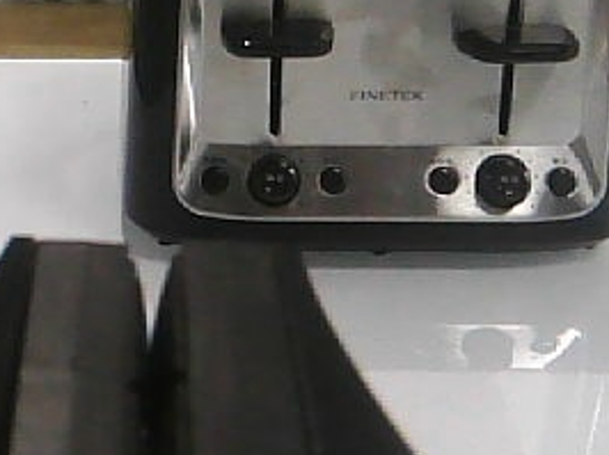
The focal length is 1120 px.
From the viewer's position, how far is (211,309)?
0.102 meters

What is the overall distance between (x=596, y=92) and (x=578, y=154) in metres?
0.033

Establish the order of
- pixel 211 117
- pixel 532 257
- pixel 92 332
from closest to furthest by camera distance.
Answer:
pixel 92 332 < pixel 211 117 < pixel 532 257

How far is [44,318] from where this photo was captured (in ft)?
0.323

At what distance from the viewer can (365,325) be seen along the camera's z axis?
545 mm

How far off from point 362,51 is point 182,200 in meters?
0.118

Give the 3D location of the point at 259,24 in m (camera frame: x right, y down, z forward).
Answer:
(-0.021, -0.099, 0.542)

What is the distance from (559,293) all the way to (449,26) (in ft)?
0.469

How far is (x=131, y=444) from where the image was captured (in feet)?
0.278

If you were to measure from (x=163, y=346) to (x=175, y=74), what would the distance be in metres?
0.459

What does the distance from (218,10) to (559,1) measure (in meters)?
0.164

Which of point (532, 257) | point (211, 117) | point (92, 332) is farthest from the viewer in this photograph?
point (532, 257)

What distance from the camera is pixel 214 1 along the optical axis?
1.764 ft

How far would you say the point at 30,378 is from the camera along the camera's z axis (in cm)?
8.9

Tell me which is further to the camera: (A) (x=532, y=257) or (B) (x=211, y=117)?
(A) (x=532, y=257)

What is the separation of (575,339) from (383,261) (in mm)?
105

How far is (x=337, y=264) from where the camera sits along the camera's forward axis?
1.968 feet

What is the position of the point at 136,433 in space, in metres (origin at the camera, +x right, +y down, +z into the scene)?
(-0.013, 0.015, 0.086)

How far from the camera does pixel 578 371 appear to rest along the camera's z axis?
52.1 cm

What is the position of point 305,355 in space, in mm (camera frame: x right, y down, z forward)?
(0, 11, 97)

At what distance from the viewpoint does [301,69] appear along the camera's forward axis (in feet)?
1.828
